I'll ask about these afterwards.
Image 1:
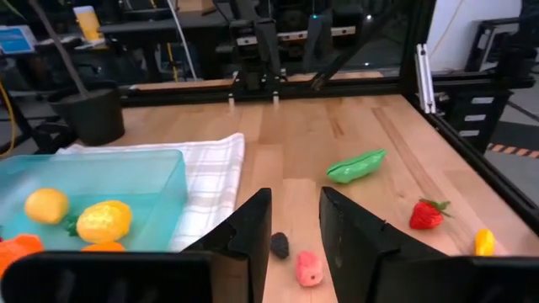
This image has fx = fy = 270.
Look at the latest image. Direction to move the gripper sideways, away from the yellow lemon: right.
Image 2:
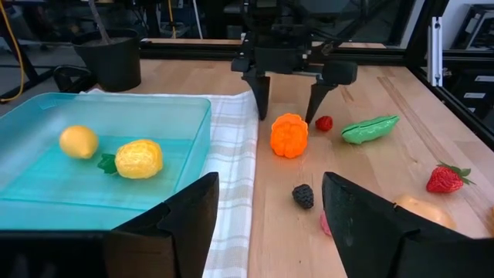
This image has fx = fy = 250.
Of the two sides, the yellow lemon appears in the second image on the left.
